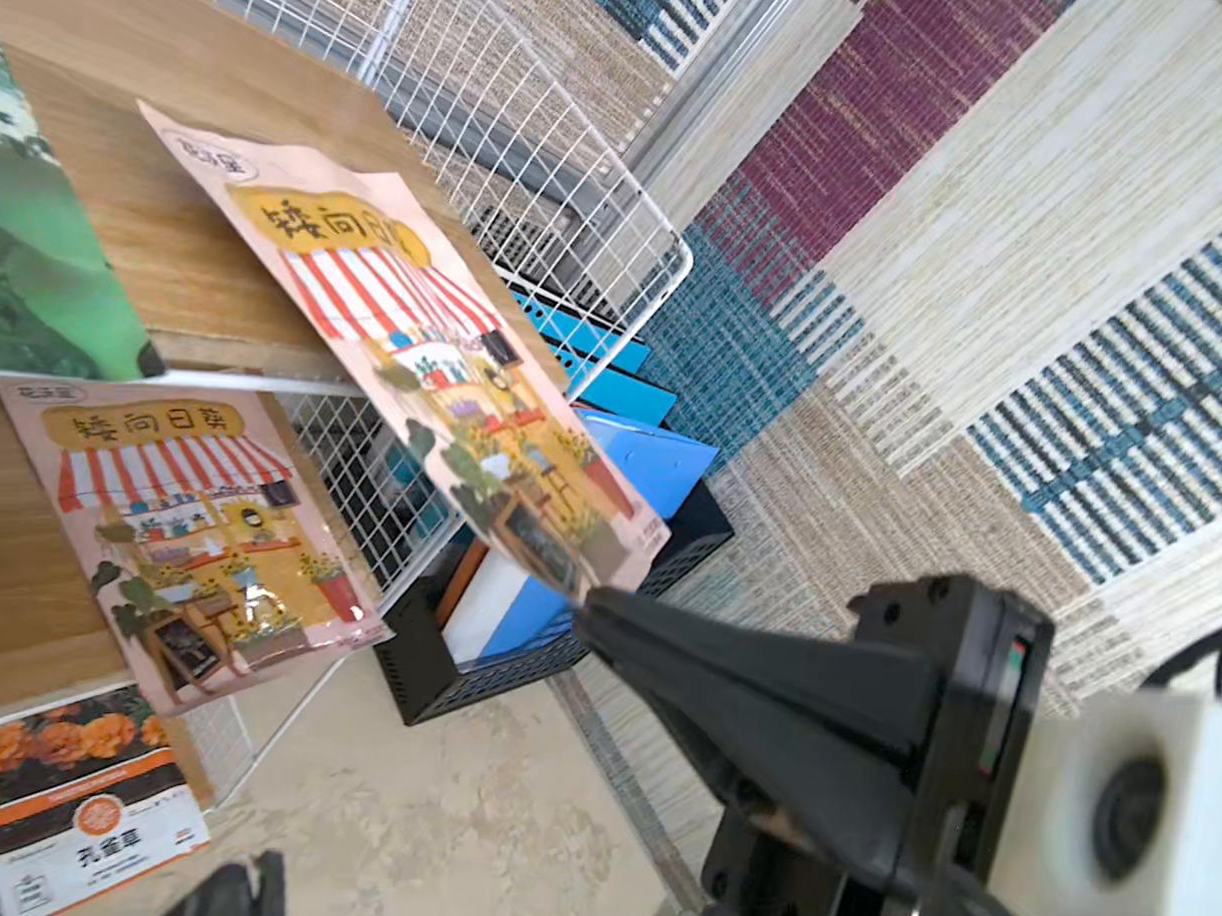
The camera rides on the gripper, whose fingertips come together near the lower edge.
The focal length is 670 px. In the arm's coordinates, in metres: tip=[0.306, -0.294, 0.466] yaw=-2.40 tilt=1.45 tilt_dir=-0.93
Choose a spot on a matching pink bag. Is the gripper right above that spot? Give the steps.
Matching pink bag: pixel (186, 538)
Going straight down, the gripper lands: below the picture
Offset right in the picture ≈ -0.089 m
Offset up in the picture ≈ 0.196 m
Picture right, in the arm's axes = (cos(yaw), sin(yaw)) = (cos(-2.40), sin(-2.40)) = (-0.737, -0.675)
Picture up, in the arm's axes = (-sin(yaw), cos(yaw)) = (0.675, -0.737)
Move = offset right * picture right + offset up * picture up = -0.089 * (-0.737, -0.675) + 0.196 * (0.675, -0.737) = (0.198, -0.084) m
New position = tip + move = (0.306, -0.294) + (0.198, -0.084) = (0.504, -0.378) m
Distance to move = sqrt(0.198^2 + (-0.084)^2) = 0.215 m
Lined up (within 0.02 m)? 0.215 >= 0.02, so no
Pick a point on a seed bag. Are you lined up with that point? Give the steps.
Seed bag: pixel (437, 331)
Going straight down, the gripper lands: below the picture
Offset right in the picture ≈ -0.050 m
Offset up in the picture ≈ 0.165 m
Picture right, in the arm's axes = (cos(yaw), sin(yaw)) = (cos(-2.40), sin(-2.40)) = (-0.737, -0.675)
Picture up, in the arm's axes = (-sin(yaw), cos(yaw)) = (0.675, -0.737)
Move = offset right * picture right + offset up * picture up = -0.050 * (-0.737, -0.675) + 0.165 * (0.675, -0.737) = (0.148, -0.088) m
New position = tip + move = (0.306, -0.294) + (0.148, -0.088) = (0.454, -0.382) m
Distance to move = sqrt(0.148^2 + (-0.088)^2) = 0.172 m
Lined up (within 0.02 m)? 0.172 >= 0.02, so no
